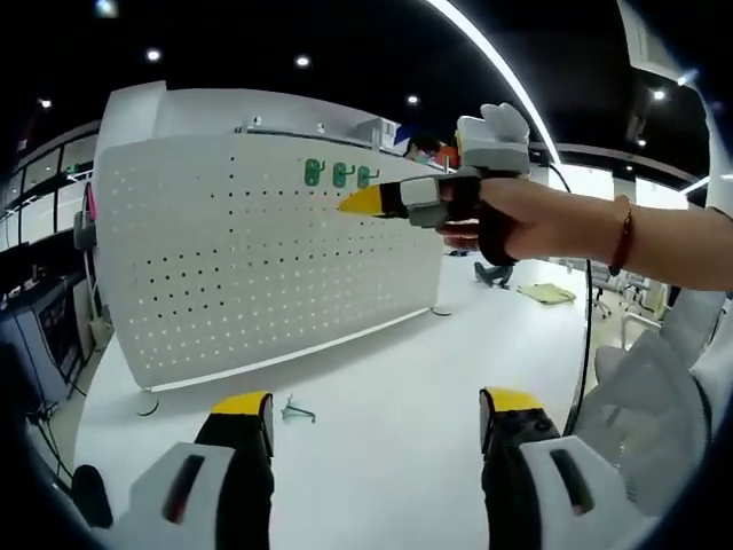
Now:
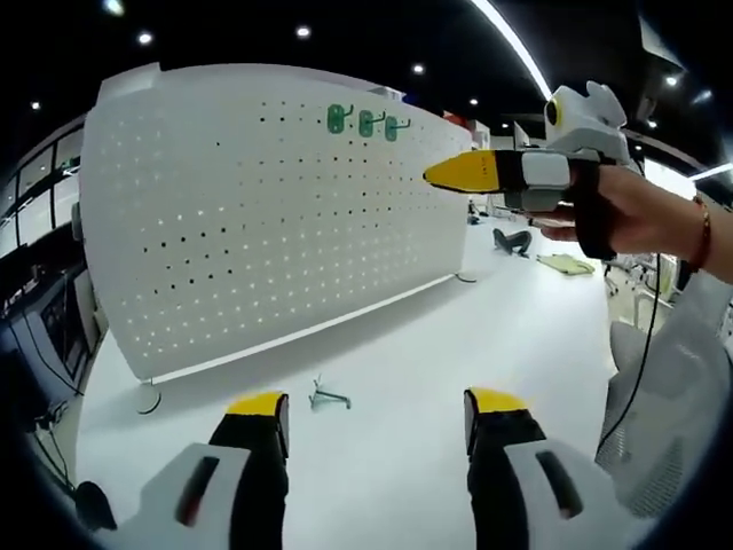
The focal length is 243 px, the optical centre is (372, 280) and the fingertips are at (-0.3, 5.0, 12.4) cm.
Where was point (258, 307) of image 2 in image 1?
[245, 334]
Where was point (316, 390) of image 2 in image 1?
[288, 405]
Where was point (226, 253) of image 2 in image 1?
[218, 288]
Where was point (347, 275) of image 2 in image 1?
[322, 310]
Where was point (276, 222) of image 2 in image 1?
[261, 263]
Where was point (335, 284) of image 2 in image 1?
[311, 318]
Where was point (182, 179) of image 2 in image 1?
[182, 224]
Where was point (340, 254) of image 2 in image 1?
[316, 292]
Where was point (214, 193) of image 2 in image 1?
[208, 236]
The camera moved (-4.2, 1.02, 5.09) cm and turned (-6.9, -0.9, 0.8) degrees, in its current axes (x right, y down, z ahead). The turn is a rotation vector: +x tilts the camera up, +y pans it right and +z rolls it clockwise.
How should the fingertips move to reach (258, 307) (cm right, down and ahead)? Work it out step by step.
Match in image 1: (245, 334)
Lens distortion: too large to triangulate
Depth ≈ 29.8 cm
Right of the camera ≈ -15.3 cm
Down from the camera ≈ 3.6 cm
Offset = (right, down, depth) − fingertips = (-15.3, 3.6, 29.8) − (-0.3, 5.0, 12.4) = (-15.0, -1.4, 17.4) cm
Between the fingers? no
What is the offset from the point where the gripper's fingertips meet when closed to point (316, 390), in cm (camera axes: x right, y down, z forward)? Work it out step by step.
Match in image 1: (288, 405)
Lens distortion: too large to triangulate
Depth ≈ 25.3 cm
Right of the camera ≈ -6.4 cm
Down from the camera ≈ 12.5 cm
Offset = (right, down, depth) − fingertips = (-6.4, 12.5, 25.3) − (-0.3, 5.0, 12.4) = (-6.1, 7.5, 12.9) cm
Between the fingers? no
